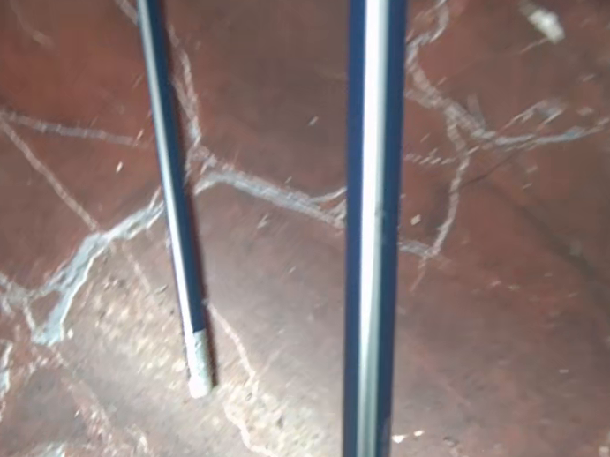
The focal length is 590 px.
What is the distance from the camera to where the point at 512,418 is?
0.611ft

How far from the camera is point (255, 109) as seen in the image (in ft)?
0.641

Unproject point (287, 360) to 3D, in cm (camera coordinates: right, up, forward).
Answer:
(-0.5, -4.0, 19.8)

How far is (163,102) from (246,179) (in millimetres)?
35

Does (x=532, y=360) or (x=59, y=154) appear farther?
(x=59, y=154)

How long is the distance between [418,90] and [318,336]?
81 millimetres

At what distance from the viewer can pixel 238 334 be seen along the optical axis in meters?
0.201

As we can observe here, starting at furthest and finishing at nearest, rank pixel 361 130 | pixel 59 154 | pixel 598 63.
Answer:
pixel 59 154 > pixel 598 63 > pixel 361 130

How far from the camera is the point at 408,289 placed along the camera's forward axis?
0.190 m

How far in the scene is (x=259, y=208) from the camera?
0.197 m

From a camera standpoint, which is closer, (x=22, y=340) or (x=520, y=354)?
(x=520, y=354)

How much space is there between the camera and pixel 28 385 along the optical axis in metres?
0.215

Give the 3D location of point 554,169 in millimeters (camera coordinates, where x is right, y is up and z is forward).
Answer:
(79, 17, 180)

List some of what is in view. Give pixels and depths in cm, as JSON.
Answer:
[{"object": "black pencil", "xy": [375, 102], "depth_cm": 7.2}]

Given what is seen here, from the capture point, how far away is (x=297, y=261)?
0.196 metres

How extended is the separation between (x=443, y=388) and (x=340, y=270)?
49 mm

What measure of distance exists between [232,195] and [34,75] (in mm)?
78

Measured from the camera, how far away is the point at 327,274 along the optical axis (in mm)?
194
